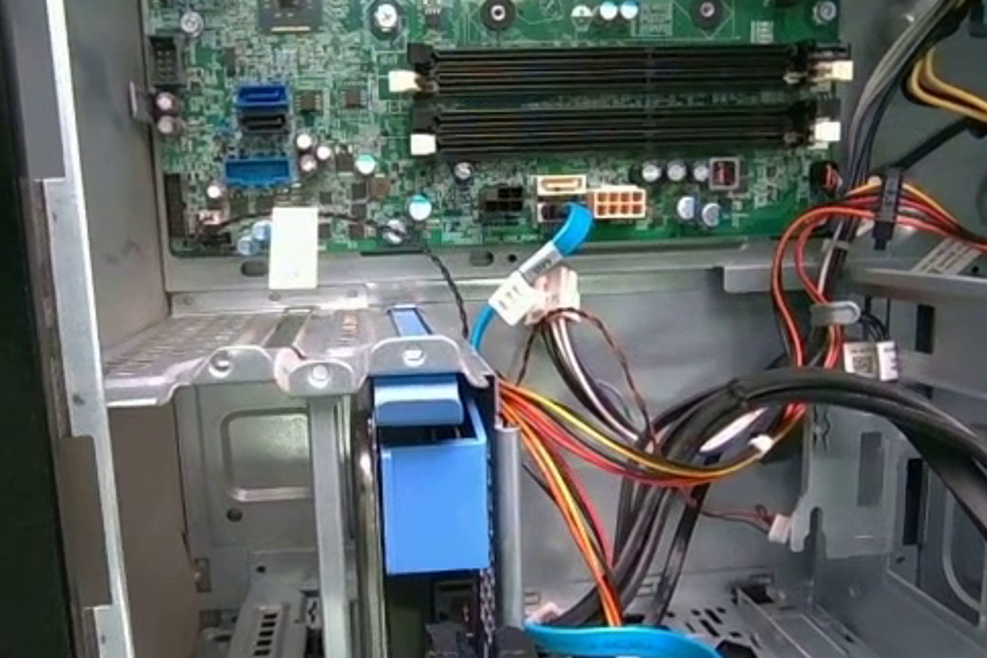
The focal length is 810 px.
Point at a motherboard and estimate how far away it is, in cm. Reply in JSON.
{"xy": [434, 45], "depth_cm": 28.0}
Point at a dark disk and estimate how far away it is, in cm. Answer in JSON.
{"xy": [497, 9], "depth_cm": 28.0}
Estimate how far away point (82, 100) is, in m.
0.22
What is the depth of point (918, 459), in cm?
27.9
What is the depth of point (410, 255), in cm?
29.7
